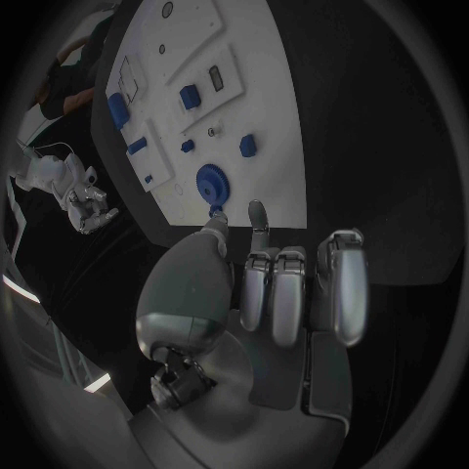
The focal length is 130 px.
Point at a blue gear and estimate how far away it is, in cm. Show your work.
Position in the image: (212, 183)
Edges: (198, 170), (227, 199)
Span in pixels = √((227 - 198)² + (199 - 170)²) = 41 px
Actual span ≈ 6.2 cm
Distance from the camera = focal length · actual span / span in pixels = 130 · 6.2 / 41 = 19.7 cm
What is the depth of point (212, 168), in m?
0.193
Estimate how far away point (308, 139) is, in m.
0.123
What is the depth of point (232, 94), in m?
0.117
